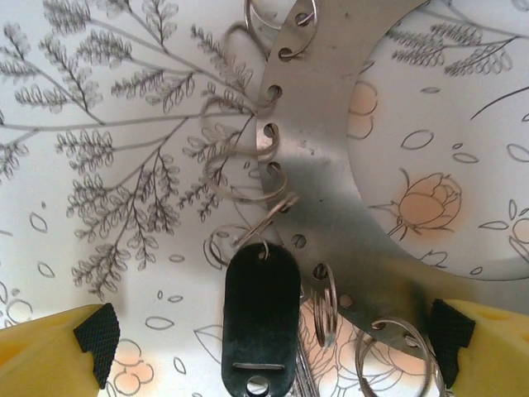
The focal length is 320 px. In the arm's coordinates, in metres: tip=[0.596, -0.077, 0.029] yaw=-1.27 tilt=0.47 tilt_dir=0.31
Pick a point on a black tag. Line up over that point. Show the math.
Black tag: pixel (261, 318)
Spot straight below the gripper: (273, 316)
Error right in the picture ≈ -0.003 m
Error up in the picture ≈ -0.001 m
Picture right, in the arm's axes = (cos(yaw), sin(yaw)) = (cos(-1.27), sin(-1.27)) = (0.296, -0.955)
Picture up, in the arm's axes = (-sin(yaw), cos(yaw)) = (0.955, 0.296)
Move = error right * picture right + error up * picture up = -0.003 * (0.296, -0.955) + (-0.001) * (0.955, 0.296) = (-0.002, 0.003) m
Target = tip + move = (0.596, -0.077) + (-0.002, 0.003) = (0.594, -0.074) m
Distance to move = sqrt((-0.002)^2 + 0.003^2) = 0.004 m
Lined up before the move (within 0.02 m)? 0.004 < 0.02, so yes
